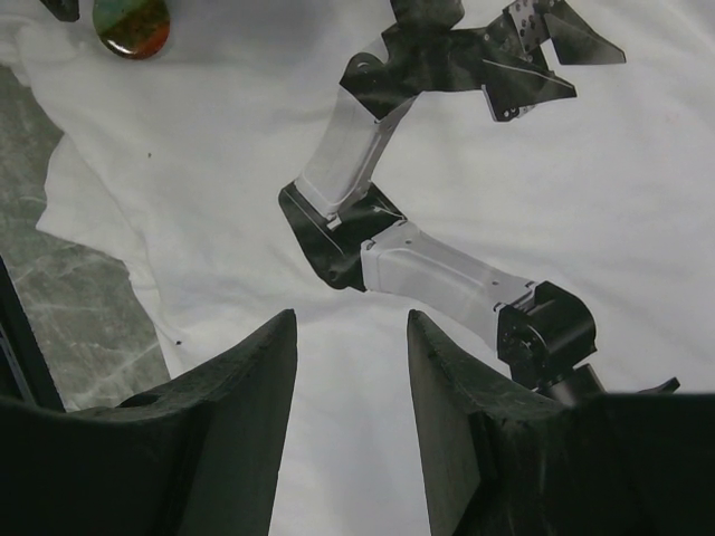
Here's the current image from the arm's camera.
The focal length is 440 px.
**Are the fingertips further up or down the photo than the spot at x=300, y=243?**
The fingertips are further down in the photo.

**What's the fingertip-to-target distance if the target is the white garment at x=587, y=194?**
Looks like 17.8 cm.

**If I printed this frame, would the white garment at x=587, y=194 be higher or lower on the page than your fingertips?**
In the frame, the white garment at x=587, y=194 appears higher than the fingertips.

